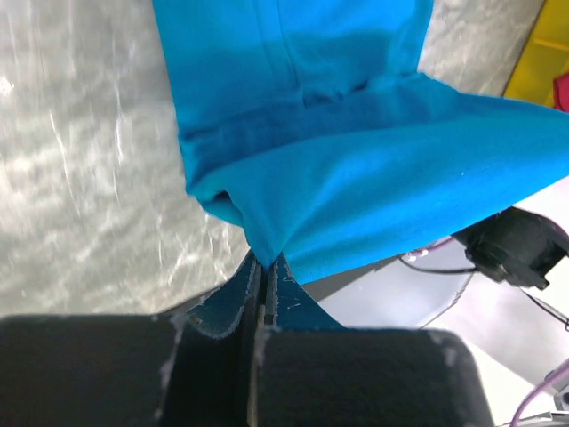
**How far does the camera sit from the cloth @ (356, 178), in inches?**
Around 6.6 inches.

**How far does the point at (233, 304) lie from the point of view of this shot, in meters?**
Around 0.087 meters.

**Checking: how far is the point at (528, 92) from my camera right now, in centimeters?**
Around 38.9 centimeters.

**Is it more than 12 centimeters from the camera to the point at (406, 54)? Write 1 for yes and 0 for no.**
1

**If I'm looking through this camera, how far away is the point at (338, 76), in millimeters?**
Around 250 millimeters.

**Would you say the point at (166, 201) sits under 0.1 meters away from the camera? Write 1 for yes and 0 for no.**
0

